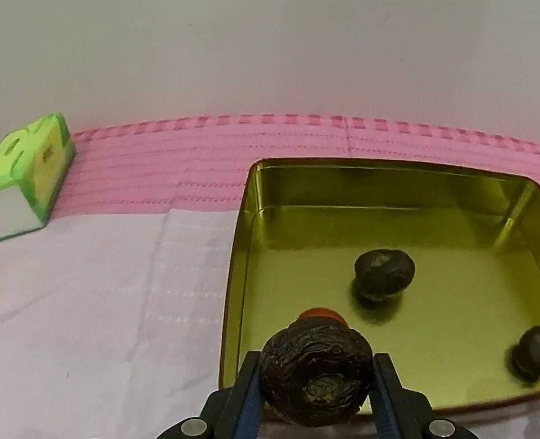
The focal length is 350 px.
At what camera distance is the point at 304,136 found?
35.7 centimetres

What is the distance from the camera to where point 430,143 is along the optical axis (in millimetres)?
347

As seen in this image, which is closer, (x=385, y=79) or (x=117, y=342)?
(x=117, y=342)

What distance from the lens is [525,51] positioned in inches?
11.15

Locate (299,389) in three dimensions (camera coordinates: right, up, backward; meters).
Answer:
(0.008, -0.051, -0.096)

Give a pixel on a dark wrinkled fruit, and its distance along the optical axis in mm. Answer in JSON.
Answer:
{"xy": [316, 377], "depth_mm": 97}

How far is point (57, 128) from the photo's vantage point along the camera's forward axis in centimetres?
33.8

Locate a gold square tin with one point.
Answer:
(246, 249)

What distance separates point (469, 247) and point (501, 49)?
0.795ft

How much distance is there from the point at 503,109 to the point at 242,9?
317 mm

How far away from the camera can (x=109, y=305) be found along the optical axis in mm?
228

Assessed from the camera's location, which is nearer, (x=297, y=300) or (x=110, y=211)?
(x=297, y=300)

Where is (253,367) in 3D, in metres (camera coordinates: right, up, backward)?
(-0.006, -0.046, -0.102)

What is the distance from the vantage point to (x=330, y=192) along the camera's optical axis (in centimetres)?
26.9

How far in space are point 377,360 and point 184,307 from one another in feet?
0.506

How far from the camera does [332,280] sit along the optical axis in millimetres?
231

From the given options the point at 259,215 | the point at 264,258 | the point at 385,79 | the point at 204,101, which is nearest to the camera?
the point at 264,258

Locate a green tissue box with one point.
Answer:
[18,177]

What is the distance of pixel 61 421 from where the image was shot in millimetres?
166

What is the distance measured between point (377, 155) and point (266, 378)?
0.924 feet
